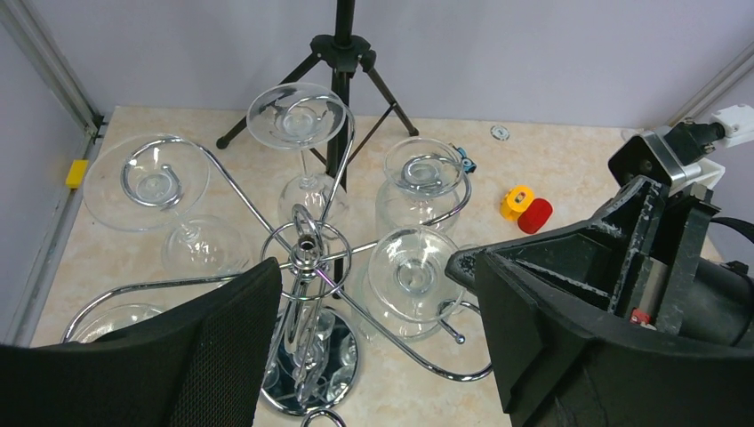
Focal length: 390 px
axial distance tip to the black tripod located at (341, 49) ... 34 cm
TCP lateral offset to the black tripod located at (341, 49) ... 5 cm to the left
